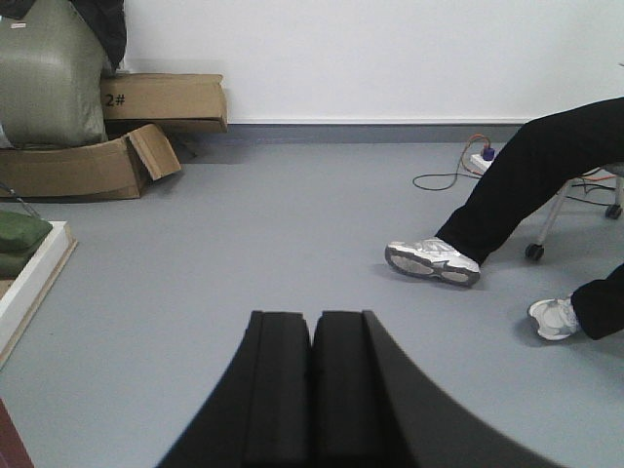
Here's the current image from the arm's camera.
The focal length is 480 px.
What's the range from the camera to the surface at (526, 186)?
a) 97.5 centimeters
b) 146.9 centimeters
b) 146.9 centimeters
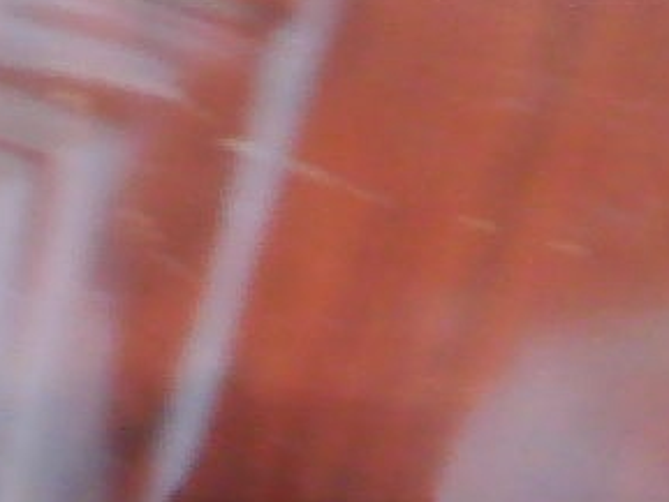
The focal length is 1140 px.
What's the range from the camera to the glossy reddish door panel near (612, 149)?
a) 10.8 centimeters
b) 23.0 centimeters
a) 10.8 centimeters
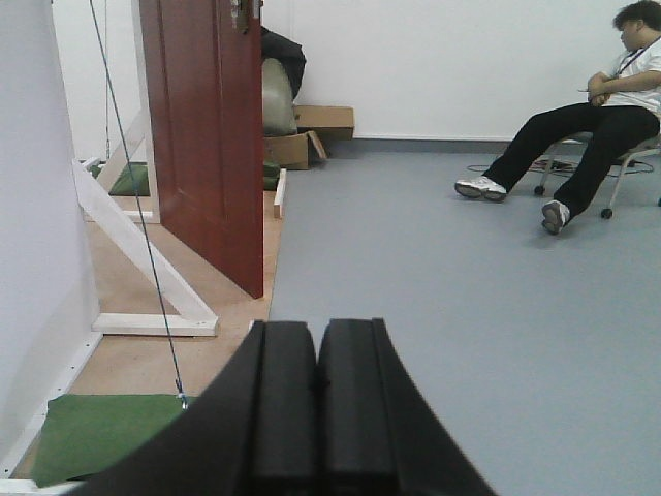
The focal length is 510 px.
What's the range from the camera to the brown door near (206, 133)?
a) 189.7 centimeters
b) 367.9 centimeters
a) 189.7 centimeters
